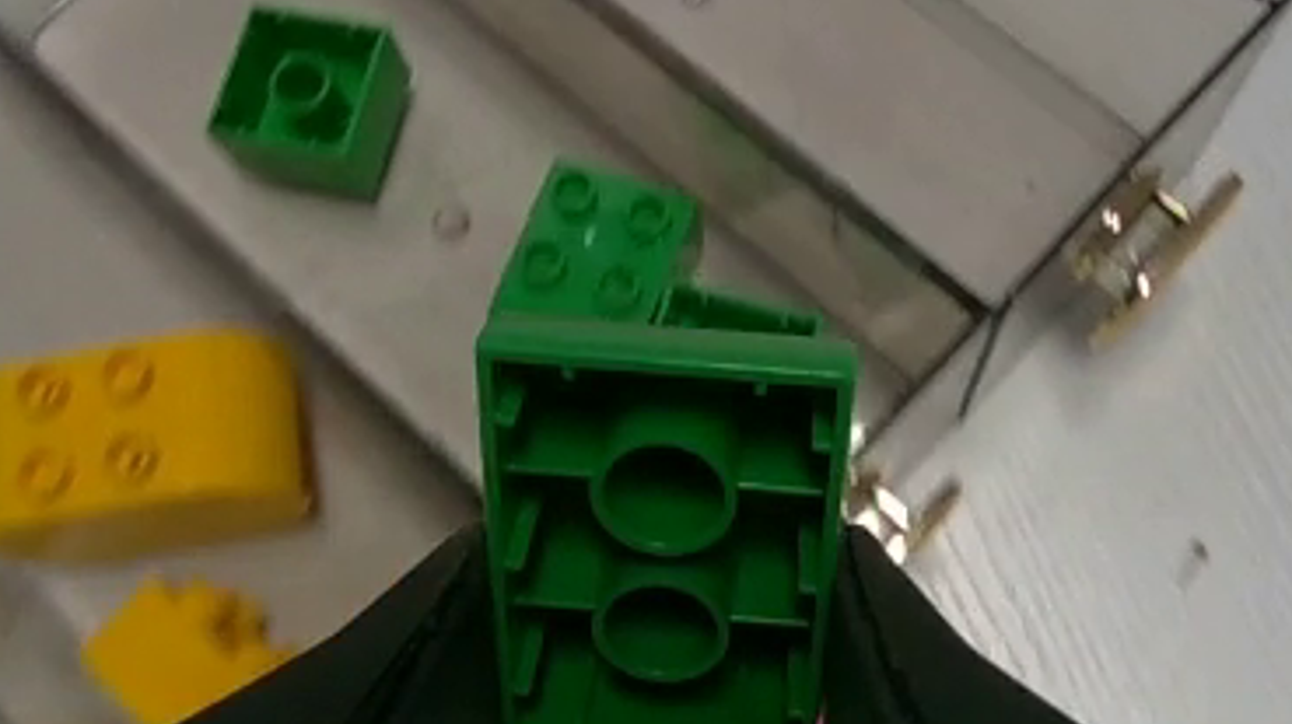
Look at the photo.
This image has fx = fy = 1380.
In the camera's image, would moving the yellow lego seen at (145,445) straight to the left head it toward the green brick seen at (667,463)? no
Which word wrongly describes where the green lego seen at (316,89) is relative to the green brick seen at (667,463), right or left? right
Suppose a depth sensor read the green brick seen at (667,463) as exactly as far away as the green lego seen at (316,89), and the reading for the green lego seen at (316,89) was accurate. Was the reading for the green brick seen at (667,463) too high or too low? too high
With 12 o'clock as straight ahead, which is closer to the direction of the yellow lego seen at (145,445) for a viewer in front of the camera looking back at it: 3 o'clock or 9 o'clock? 3 o'clock
